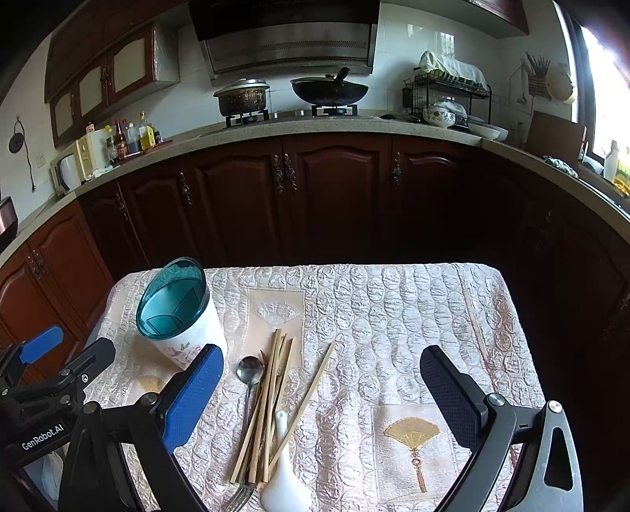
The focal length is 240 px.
What's the range from the camera to pixel [169, 148]?
Options: 33.1 cm | 15.5 cm | 7.2 cm | 70.9 cm
70.9 cm
does the camera sit more than 20 cm from pixel [421, 266]
Options: No | Yes
Yes
How big is the depth gap between pixel [459, 245] and pixel [217, 308]?
Options: 127.7 cm | 61.4 cm
61.4 cm
What's the distance from my viewpoint to pixel [170, 334]?
Options: 6.7 cm | 24.5 cm | 10.3 cm | 15.9 cm
24.5 cm
Find the distance between pixel [135, 286] and the camera.
Options: 78.3 cm | 42.1 cm
42.1 cm
Based on this photo, what's the distance between pixel [169, 148] and pixel [363, 228]?
Options: 21.7 cm | 43.3 cm | 86.2 cm
86.2 cm
